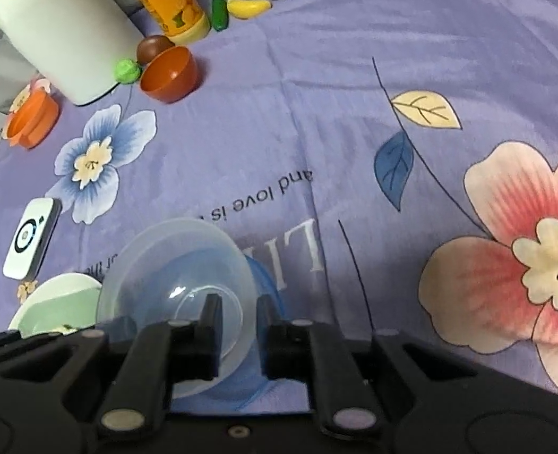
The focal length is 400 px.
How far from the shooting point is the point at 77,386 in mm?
65

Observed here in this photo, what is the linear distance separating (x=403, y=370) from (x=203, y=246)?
11.6cm

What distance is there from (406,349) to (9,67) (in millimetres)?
775

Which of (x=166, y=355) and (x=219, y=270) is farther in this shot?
(x=219, y=270)

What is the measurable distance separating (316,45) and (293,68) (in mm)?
33

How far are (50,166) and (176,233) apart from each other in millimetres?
381

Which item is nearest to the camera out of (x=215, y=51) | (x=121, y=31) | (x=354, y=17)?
(x=354, y=17)

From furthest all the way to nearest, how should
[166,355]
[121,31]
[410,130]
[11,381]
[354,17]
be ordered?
[121,31], [354,17], [410,130], [166,355], [11,381]

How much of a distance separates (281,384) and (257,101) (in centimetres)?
24.1

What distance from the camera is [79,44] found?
409 mm

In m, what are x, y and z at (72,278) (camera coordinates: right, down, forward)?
(-0.178, 0.047, 0.308)

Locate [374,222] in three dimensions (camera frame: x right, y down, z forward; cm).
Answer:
(6.2, -0.3, 25.0)

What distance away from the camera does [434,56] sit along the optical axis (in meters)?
0.29

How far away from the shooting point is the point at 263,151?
0.31m

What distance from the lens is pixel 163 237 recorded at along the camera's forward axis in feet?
0.58

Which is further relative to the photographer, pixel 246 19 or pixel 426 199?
pixel 246 19

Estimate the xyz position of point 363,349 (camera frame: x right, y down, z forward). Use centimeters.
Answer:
(2.1, 2.9, 9.1)

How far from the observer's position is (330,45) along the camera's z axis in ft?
1.12

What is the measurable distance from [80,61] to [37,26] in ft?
0.26

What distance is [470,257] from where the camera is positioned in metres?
0.22

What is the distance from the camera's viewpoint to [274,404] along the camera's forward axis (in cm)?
21.1

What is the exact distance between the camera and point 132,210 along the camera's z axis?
345 mm

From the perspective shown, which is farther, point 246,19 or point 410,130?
point 246,19
